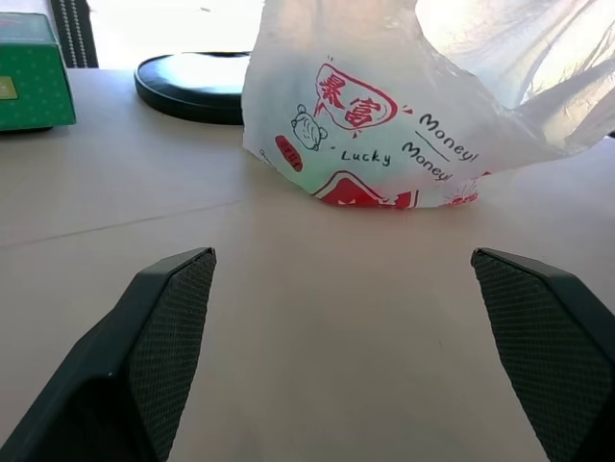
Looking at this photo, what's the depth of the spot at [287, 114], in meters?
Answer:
0.298 m
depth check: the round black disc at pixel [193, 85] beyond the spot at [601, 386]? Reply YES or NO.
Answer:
YES
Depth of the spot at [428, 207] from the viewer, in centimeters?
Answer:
33.7 cm
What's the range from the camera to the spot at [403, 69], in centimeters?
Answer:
24.0 cm
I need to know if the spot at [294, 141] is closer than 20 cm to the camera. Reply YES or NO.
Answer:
NO
